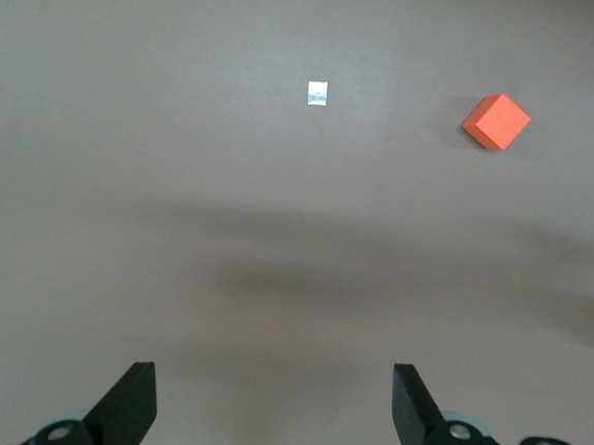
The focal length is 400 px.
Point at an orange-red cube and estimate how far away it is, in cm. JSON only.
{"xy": [495, 123], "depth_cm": 48.7}
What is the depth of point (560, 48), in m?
0.513
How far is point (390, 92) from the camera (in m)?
0.525
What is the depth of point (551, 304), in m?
0.586
